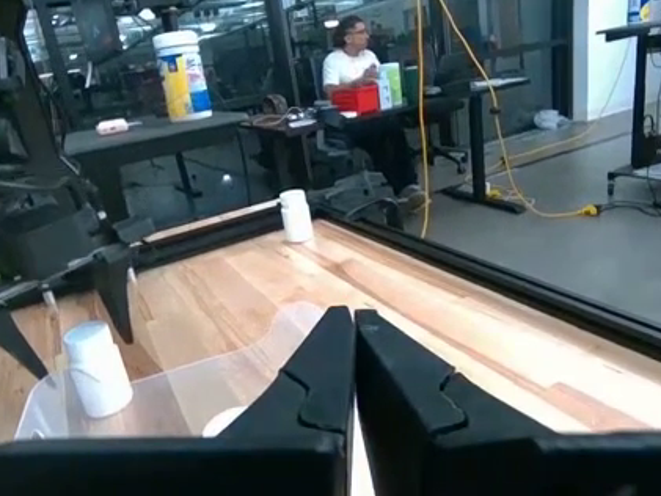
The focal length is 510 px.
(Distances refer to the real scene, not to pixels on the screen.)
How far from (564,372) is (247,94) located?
3496mm

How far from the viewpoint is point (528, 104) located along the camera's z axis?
4.616 meters

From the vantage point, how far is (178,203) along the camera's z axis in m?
3.156

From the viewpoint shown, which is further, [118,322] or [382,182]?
[382,182]

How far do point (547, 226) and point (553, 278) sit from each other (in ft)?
2.258

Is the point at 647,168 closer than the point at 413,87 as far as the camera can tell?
No

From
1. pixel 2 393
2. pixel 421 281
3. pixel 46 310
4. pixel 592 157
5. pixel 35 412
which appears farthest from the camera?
pixel 592 157

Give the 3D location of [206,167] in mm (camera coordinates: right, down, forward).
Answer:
(-787, -512, 3189)

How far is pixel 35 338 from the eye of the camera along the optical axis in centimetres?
57.3

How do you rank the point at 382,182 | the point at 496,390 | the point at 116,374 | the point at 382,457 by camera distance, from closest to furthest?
the point at 382,457
the point at 496,390
the point at 116,374
the point at 382,182

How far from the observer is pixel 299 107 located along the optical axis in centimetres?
308.3

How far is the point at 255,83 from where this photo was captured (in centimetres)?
360.7

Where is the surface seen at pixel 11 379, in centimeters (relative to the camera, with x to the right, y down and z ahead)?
(-31.8, 13.1, 49.3)

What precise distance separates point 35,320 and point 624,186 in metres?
3.657

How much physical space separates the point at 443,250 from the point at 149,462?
1.979ft

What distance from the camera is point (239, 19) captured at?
11.499ft

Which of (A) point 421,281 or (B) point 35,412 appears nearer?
(B) point 35,412

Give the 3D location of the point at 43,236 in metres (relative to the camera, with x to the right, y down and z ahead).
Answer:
(-0.193, -0.008, 0.332)

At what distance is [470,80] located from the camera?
323.5 cm

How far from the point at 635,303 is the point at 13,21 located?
2.279 metres

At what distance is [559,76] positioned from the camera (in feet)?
14.994

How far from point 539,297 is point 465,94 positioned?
9.714 feet

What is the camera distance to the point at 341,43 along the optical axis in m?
2.795
